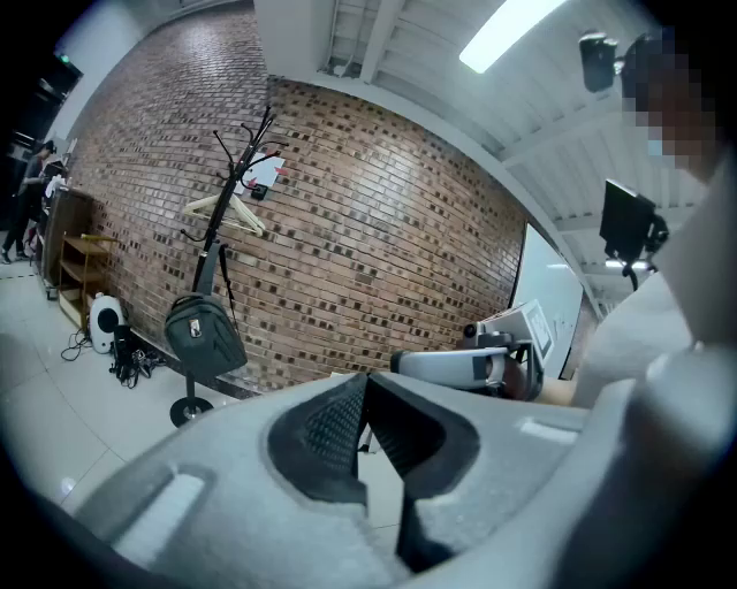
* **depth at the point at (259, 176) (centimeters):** 88.0
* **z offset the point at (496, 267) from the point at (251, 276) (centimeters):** 44.7
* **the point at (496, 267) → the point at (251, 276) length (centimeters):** 196.4
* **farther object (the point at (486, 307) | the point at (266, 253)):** point at (486, 307)
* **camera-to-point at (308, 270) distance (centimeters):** 102.6
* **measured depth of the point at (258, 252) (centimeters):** 94.2
